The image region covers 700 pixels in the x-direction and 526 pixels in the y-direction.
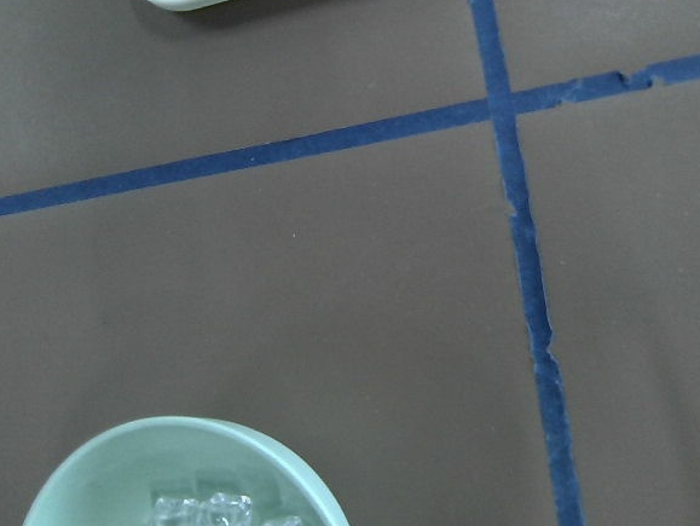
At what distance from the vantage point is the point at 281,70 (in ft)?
0.863

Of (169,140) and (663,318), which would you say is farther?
(169,140)

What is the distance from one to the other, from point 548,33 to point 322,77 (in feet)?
0.329

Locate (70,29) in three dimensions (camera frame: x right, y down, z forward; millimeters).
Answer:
(-147, -123, 293)

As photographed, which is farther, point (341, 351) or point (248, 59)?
point (248, 59)

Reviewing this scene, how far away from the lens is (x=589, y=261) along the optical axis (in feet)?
0.741

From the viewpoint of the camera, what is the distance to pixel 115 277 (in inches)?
10.82

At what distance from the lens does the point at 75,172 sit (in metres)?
0.285

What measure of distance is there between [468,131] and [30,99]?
0.750ft

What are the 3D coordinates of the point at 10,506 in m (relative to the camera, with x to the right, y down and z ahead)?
(-0.168, 0.120, 0.277)

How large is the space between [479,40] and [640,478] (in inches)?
7.50

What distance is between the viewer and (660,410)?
0.709ft

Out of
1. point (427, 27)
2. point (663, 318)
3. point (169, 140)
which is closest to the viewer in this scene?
point (663, 318)

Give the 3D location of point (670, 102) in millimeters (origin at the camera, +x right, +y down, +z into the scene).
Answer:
(129, -65, 223)

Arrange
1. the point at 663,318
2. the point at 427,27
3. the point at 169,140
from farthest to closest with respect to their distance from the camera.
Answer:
the point at 169,140 > the point at 427,27 > the point at 663,318

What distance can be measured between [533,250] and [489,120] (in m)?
0.059

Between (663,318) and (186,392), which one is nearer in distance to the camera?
(663,318)

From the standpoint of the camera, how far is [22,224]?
0.289m

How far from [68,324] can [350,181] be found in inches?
6.21

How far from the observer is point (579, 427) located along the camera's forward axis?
0.222m

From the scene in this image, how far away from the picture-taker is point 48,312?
0.924 ft

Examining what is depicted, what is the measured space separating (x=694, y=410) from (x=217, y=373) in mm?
198

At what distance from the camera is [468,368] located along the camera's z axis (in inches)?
9.19
